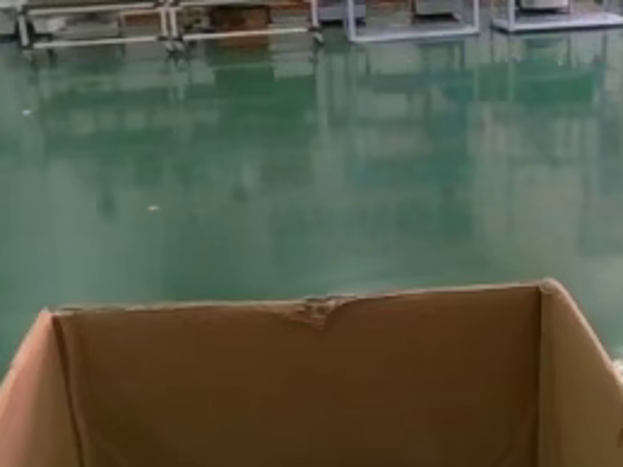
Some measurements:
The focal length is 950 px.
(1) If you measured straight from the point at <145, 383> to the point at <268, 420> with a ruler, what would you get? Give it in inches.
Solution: approx. 2.5 inches
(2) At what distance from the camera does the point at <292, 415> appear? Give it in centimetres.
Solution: approx. 46.6 centimetres
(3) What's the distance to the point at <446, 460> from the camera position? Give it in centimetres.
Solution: approx. 47.5 centimetres
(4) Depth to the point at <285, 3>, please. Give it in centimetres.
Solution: approx. 649.9 centimetres
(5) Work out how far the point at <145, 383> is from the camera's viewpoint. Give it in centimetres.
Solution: approx. 46.3 centimetres
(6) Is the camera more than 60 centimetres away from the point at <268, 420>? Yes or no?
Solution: no
